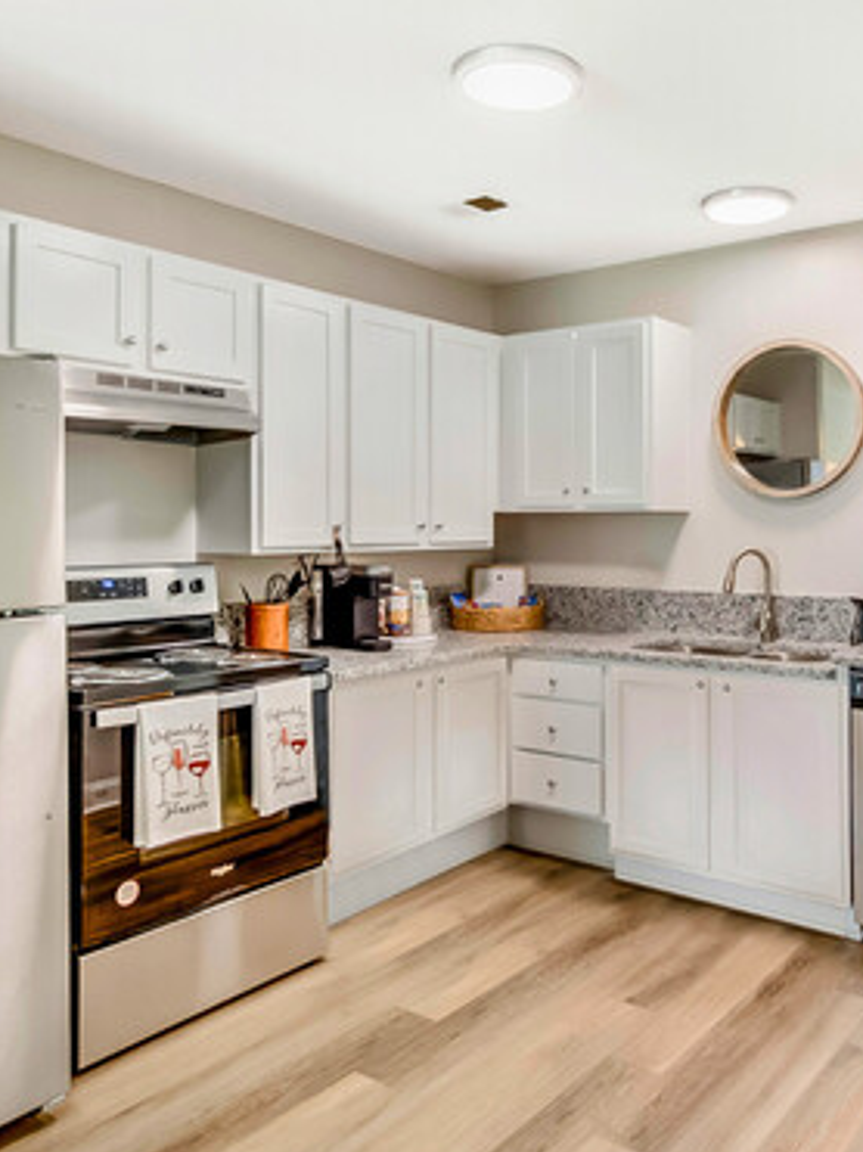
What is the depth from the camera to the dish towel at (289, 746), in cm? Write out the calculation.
Edges: (284, 679), (285, 811)
True size parallel to the image plane ≈ 38.5 cm
Size in pixels = √((285 - 284)² + (811 - 679)²) = 132 px
Focal length ≈ 1030 px
Distance = focal length × true size / size in pixels = 1030 × 38.5 / 132 = 300.4 cm
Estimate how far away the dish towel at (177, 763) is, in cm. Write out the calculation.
Edges: (177, 697), (177, 842)
True size parallel to the image plane ≈ 37.7 cm
Size in pixels = 842 - 697 = 145 px
Distance = focal length × true size / size in pixels = 1030 × 37.7 / 145 = 267.8 cm
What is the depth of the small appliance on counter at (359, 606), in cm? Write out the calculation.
Edges: (356, 565), (356, 649)
True size parallel to the image plane ≈ 31.2 cm
Size in pixels = 649 - 565 = 84 px
Distance = focal length × true size / size in pixels = 1030 × 31.2 / 84 = 382.6 cm
